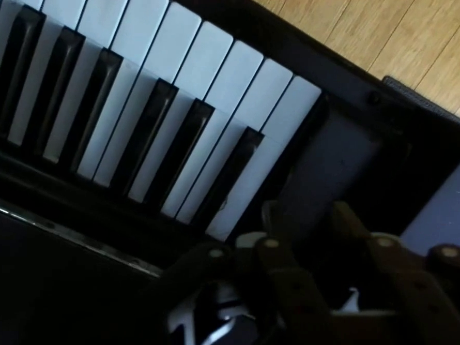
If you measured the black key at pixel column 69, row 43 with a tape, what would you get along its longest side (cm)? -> 9.4cm.
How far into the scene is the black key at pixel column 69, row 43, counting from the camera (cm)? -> 25.0cm.
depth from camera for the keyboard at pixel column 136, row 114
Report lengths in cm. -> 27.7cm.
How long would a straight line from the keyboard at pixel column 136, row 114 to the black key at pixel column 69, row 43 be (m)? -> 0.062m.
